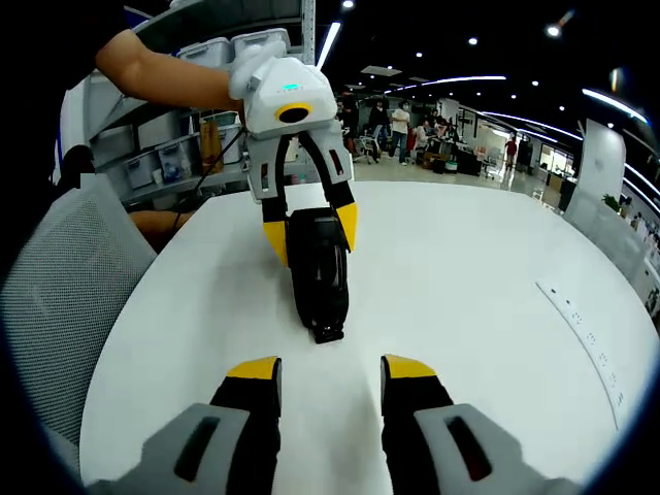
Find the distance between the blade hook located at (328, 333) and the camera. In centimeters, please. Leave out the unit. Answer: 16.7
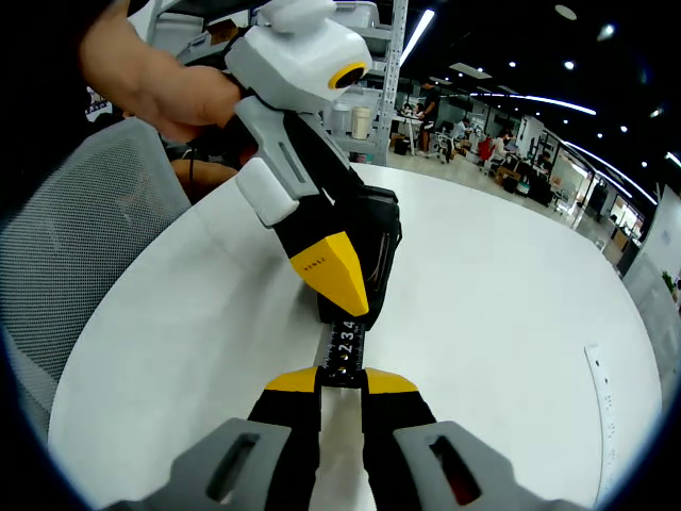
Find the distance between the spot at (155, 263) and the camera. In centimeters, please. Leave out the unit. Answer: 18.8
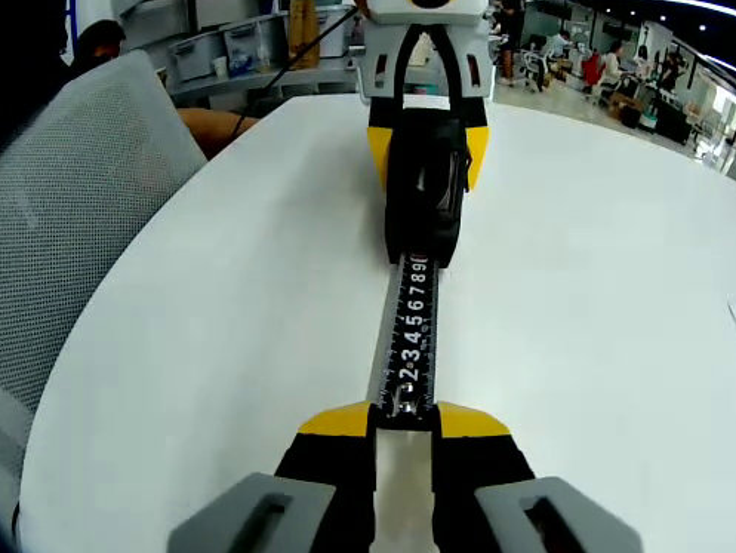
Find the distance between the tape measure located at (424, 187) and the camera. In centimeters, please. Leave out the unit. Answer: 16.7
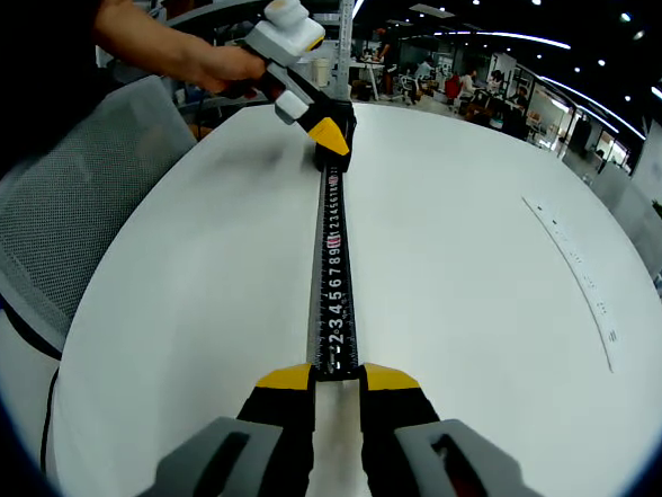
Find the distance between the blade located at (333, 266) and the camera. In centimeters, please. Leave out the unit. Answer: 16.9
